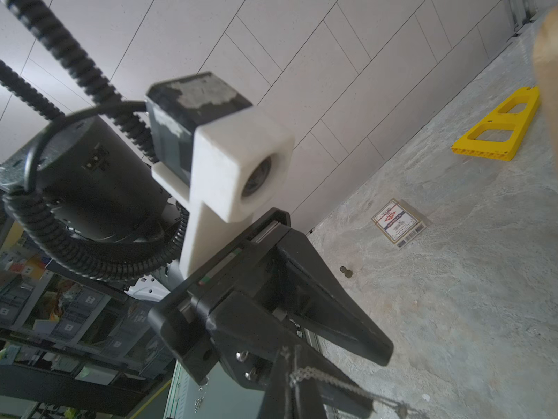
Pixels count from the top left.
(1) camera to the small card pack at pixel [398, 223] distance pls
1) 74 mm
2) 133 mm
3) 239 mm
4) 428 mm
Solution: 4
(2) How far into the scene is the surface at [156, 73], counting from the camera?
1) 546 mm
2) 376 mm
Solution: 1
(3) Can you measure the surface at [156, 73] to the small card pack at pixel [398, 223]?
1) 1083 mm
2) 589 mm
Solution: 2
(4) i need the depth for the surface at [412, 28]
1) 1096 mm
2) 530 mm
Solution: 2
